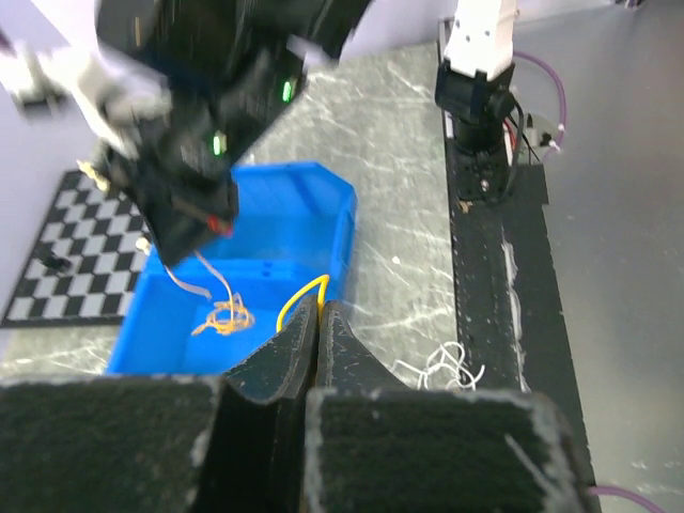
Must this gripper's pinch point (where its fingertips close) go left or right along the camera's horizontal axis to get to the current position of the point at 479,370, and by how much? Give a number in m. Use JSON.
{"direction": "right", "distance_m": 0.163}

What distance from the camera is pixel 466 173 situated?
0.58 m

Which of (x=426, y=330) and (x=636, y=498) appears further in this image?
(x=426, y=330)

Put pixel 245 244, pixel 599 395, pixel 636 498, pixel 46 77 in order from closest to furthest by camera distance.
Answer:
1. pixel 46 77
2. pixel 636 498
3. pixel 599 395
4. pixel 245 244

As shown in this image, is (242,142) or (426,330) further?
(426,330)

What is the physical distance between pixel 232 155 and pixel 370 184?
36.1 cm

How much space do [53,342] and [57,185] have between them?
31.4cm

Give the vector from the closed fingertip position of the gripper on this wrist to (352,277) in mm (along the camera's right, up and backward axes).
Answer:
(21, -7, -416)

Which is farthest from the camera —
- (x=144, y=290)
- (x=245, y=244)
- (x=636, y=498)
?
(x=245, y=244)

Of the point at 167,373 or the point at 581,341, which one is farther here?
the point at 167,373

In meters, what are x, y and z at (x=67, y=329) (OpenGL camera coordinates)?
(-0.429, -0.111, -0.651)

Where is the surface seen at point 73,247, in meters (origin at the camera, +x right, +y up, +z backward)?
(-0.452, 0.020, -0.701)

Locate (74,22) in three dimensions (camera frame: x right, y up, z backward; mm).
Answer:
(-502, 446, -780)

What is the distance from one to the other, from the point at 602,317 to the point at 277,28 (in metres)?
0.44

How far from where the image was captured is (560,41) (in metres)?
0.66

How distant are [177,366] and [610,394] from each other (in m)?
0.51

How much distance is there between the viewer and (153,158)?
28.9cm

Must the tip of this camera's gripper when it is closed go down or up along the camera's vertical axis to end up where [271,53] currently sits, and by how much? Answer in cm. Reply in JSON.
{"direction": "up", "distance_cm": 14.4}

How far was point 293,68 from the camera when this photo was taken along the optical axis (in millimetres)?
272

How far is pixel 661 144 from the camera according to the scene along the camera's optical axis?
1.749ft

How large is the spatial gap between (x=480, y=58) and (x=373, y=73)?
0.32m

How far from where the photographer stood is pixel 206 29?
0.731 feet

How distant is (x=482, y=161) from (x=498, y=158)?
2.2 cm

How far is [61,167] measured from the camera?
0.79 m

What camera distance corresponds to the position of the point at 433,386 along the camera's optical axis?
0.48 meters

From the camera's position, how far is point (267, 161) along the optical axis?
0.70m

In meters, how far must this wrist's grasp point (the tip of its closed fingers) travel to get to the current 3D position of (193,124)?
0.19
